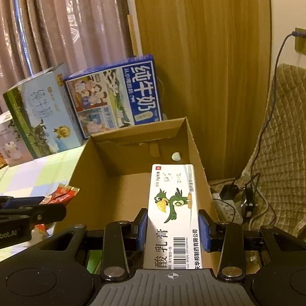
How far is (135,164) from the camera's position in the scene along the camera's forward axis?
1.563ft

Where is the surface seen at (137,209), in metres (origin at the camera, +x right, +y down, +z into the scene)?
(-0.033, 0.117, 0.406)

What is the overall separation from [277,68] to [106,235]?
74.8cm

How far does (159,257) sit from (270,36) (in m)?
0.845

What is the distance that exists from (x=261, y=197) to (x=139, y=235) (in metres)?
0.788

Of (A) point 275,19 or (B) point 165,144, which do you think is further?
(A) point 275,19

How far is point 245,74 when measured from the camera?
691 mm

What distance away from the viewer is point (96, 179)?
0.424 meters

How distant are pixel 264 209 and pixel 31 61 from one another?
1720 millimetres

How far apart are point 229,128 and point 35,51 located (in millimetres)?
1425

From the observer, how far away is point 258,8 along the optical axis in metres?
0.527

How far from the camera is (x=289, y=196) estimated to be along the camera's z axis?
22.93 inches

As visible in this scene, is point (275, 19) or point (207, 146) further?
point (207, 146)

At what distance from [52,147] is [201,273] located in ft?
2.263

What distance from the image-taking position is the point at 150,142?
437 millimetres

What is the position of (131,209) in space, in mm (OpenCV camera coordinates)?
(-46, 118, 408)

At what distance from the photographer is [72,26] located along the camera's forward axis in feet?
3.705

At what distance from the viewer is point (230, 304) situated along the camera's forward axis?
3.9 centimetres

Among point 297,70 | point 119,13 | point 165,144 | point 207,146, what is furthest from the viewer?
point 119,13

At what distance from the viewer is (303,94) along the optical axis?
1.563ft

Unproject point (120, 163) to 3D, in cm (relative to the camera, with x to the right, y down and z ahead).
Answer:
(-7.7, 2.5, 47.6)

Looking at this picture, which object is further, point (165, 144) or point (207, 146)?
point (207, 146)

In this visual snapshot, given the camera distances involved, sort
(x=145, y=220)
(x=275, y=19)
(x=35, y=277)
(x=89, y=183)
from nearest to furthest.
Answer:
(x=35, y=277) → (x=145, y=220) → (x=89, y=183) → (x=275, y=19)
